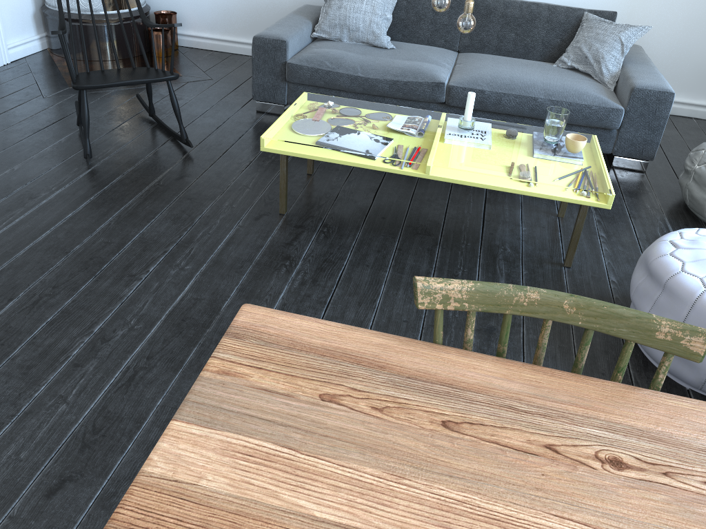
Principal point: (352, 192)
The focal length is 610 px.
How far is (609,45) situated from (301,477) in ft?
11.2

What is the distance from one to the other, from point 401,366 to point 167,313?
135cm

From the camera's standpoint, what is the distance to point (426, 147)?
12120 mm

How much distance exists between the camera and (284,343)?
39.2 inches

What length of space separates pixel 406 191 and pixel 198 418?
2240mm

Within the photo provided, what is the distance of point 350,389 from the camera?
92 cm

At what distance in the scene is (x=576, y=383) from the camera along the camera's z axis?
961mm

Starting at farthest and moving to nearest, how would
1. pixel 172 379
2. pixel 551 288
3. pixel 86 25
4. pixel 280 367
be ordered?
pixel 86 25 > pixel 551 288 > pixel 172 379 > pixel 280 367

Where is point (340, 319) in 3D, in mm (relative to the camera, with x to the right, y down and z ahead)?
(-43, 449, 2142)

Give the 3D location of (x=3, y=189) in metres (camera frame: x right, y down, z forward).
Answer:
(-1.59, -0.01, 2.76)

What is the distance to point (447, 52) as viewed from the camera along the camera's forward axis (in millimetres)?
3999

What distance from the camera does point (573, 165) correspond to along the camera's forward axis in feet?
38.7

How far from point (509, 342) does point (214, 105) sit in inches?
98.5

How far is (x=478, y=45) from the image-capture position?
400 centimetres

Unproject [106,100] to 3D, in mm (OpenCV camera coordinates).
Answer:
(-1545, -577, 3806)

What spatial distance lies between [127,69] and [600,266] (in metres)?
2.61

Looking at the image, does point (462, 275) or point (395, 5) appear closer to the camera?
point (462, 275)

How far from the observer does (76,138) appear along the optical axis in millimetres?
3284

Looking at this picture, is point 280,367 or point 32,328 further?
point 32,328

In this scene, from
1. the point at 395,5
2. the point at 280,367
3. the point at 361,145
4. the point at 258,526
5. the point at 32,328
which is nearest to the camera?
the point at 258,526

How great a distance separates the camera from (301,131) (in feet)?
39.0

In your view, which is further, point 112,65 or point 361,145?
point 361,145

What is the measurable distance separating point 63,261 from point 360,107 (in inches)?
435
